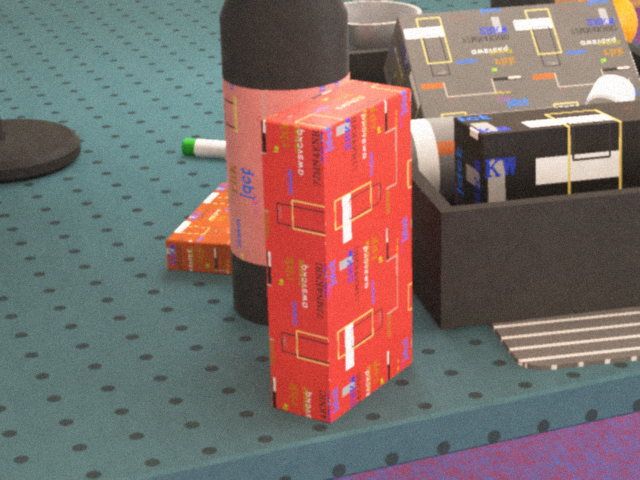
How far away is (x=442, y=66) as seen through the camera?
3.860 ft

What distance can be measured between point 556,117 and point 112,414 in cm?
36.1

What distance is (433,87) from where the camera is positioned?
3.826ft

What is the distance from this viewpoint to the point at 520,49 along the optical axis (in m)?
1.19

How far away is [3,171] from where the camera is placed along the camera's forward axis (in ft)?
4.00

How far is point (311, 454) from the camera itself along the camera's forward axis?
2.729 ft

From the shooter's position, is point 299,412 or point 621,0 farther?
point 621,0

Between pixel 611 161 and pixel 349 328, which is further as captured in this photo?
pixel 611 161

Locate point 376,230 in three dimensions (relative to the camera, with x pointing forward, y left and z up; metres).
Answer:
(0.848, -0.030, 0.005)

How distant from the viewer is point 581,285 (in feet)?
3.14

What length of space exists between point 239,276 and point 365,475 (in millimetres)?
1655

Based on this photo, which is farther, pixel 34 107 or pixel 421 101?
pixel 34 107

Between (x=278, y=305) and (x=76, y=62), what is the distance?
31.14 inches

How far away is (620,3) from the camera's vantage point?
151.1 cm

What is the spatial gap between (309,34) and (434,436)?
23.8 centimetres

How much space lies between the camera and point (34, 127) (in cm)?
130.4

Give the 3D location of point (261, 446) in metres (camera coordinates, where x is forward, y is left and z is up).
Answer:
(0.824, 0.031, -0.108)

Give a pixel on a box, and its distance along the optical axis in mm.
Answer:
(338, 246), 818 mm
